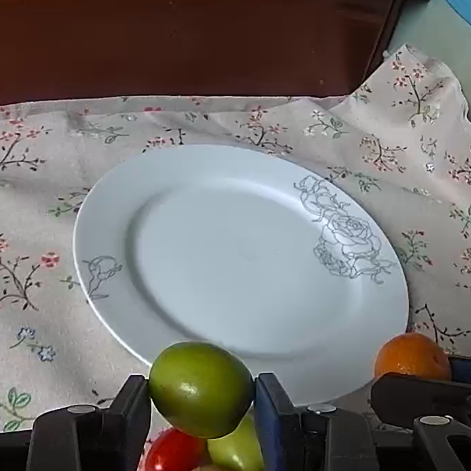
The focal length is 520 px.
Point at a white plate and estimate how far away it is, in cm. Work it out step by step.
Pixel: (240, 255)
Edge pixels: (74, 223), (409, 313)
Apparent span = √((409 − 74)² + (313 − 223)²) = 347 px
Actual span ≈ 20.5 cm
Depth = focal length × actual span / apparent span = 520 × 20.5 / 347 = 30.7 cm
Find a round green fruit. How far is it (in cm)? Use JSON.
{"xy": [200, 389], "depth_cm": 13.9}
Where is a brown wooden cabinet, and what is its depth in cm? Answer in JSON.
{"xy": [121, 17], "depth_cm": 33.6}
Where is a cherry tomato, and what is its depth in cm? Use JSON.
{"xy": [174, 453], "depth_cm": 20.7}
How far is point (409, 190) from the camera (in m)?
0.41
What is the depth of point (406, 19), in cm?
43.1
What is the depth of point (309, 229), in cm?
34.3
